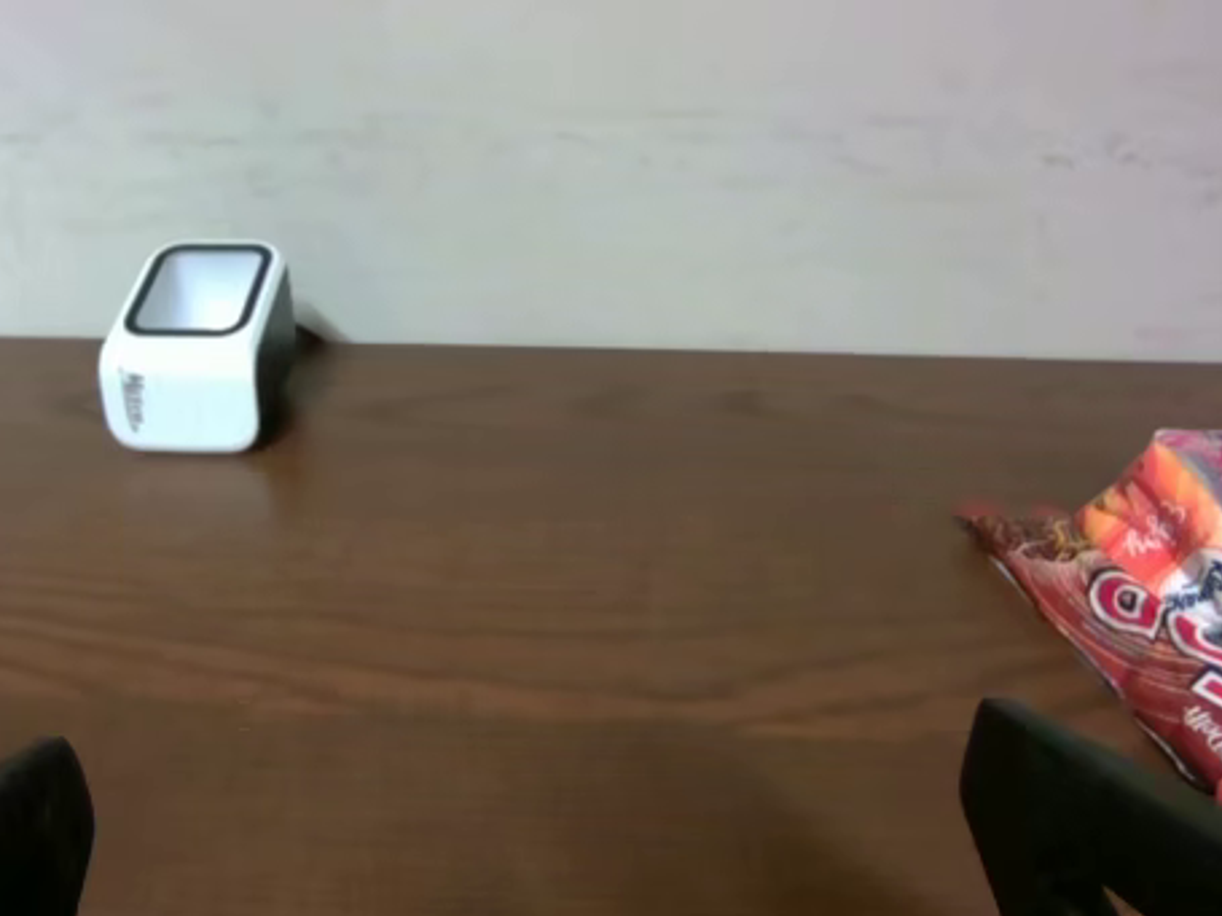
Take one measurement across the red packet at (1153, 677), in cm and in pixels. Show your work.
Physical size: about 3.7 cm
Endpoints: (1128, 708), (1196, 628)
Size in pixels = sqrt((1196 - 1128)^2 + (708 - 628)^2) = 105 px
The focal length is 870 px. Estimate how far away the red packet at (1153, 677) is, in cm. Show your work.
Depth = focal length * physical size / size in pixels = 870 * 3.7 / 105 = 30.7 cm
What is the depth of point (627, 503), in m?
0.445
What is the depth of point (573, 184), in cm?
54.1
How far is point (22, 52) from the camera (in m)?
0.534
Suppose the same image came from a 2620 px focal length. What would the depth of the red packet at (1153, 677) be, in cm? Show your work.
Depth = focal length * physical size / size in pixels = 2620 * 3.7 / 105 = 92.3 cm
